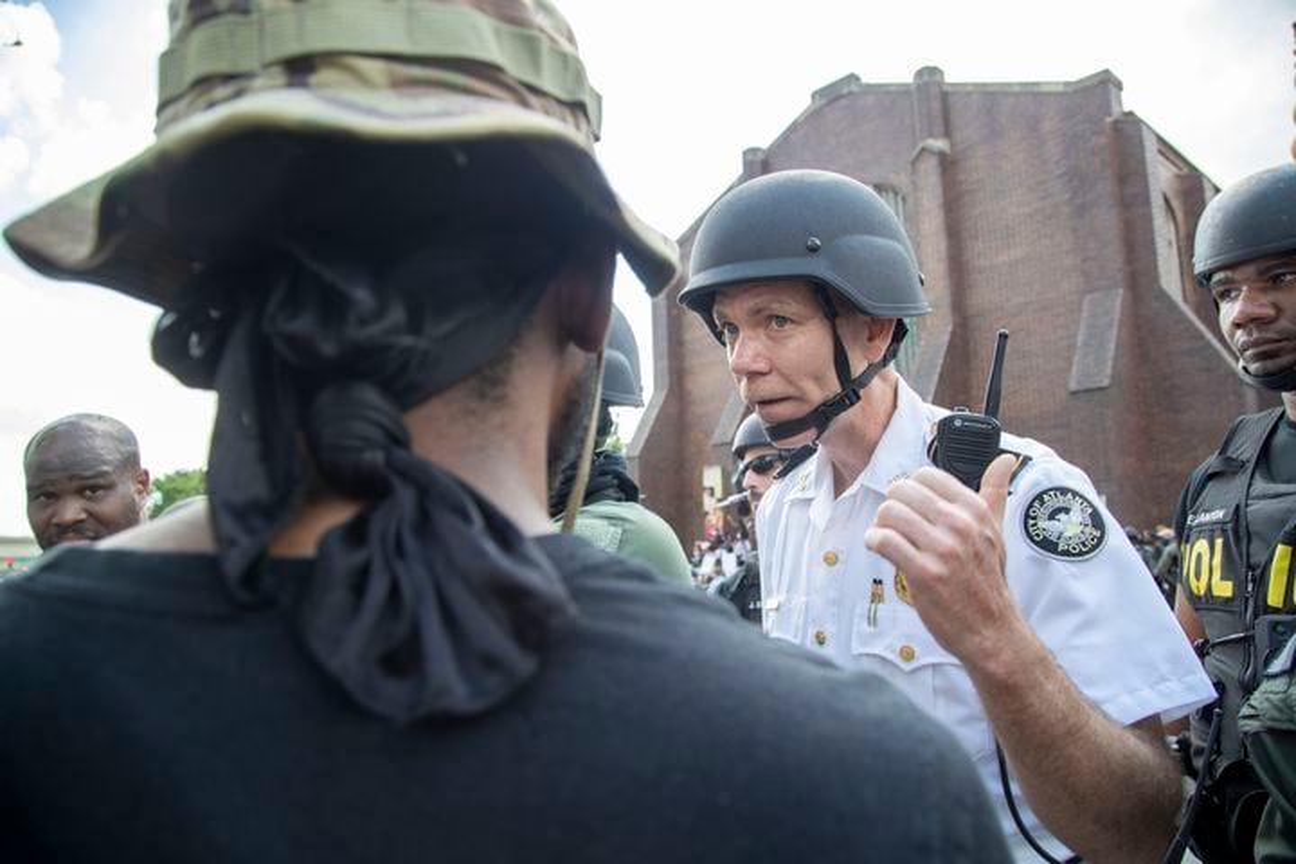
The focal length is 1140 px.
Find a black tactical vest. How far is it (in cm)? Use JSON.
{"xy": [1233, 567], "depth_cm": 153.2}
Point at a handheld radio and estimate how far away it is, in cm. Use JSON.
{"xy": [972, 431], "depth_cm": 113.2}
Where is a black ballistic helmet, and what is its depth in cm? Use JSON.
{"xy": [816, 252], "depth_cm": 144.1}
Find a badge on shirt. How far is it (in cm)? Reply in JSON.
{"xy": [1064, 524], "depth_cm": 114.5}
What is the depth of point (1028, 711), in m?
1.01
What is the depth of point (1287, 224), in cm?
161.6
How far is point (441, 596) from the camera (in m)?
0.63
